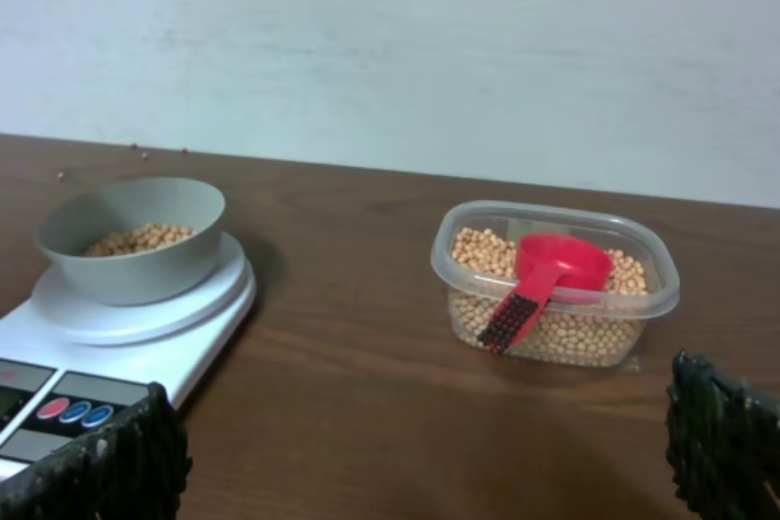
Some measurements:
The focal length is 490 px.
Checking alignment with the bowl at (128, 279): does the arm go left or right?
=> left
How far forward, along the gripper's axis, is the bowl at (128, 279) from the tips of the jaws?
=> 192 mm
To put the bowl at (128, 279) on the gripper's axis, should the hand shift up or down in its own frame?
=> down
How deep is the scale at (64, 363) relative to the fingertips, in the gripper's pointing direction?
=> 171 mm
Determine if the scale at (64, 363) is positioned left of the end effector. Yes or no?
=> yes
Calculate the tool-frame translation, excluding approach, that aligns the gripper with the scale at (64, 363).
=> left: 213 mm; down: 120 mm
